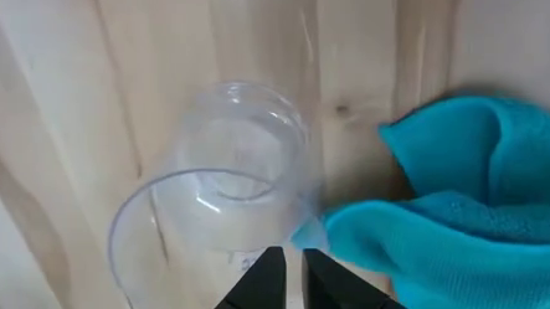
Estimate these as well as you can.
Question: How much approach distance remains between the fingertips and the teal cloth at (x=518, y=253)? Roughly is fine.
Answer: 2 inches.

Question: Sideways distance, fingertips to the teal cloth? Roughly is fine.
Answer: 4 inches to the right.

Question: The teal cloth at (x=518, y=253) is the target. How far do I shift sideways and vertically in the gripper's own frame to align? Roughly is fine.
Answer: 4 inches to the right; 1 inch down.

